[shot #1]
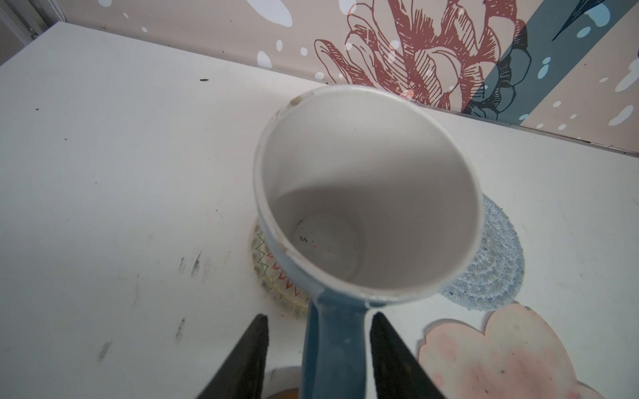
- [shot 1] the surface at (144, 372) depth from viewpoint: 128 millimeters
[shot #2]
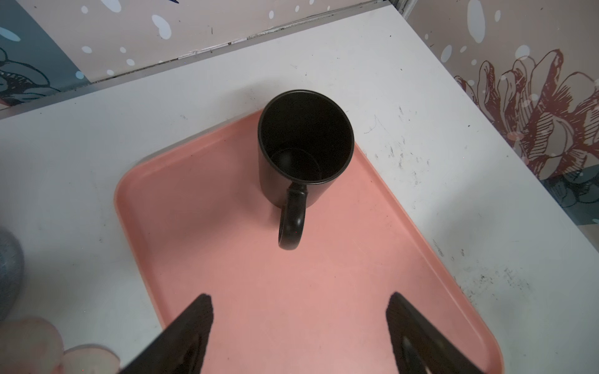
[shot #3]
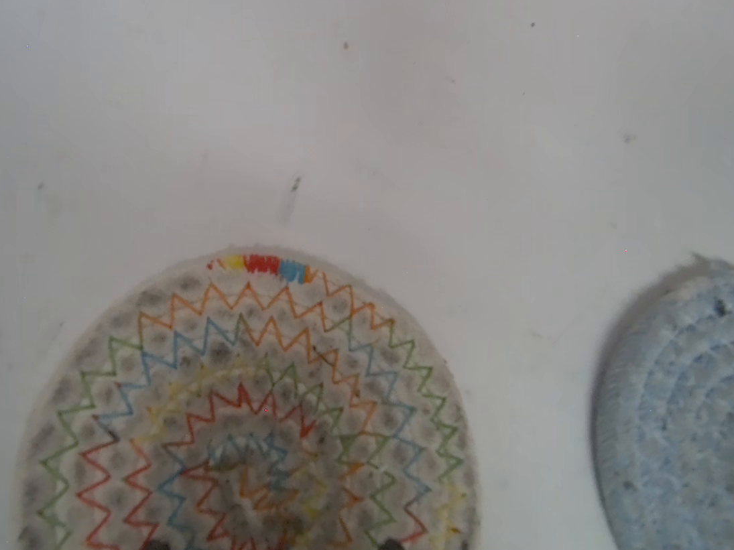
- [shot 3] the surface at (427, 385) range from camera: 118 millimeters
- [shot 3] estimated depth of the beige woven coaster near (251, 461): 97 millimeters
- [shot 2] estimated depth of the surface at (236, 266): 219 millimeters
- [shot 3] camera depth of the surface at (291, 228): 118 millimeters
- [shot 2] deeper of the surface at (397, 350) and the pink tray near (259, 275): The pink tray near (259, 275)
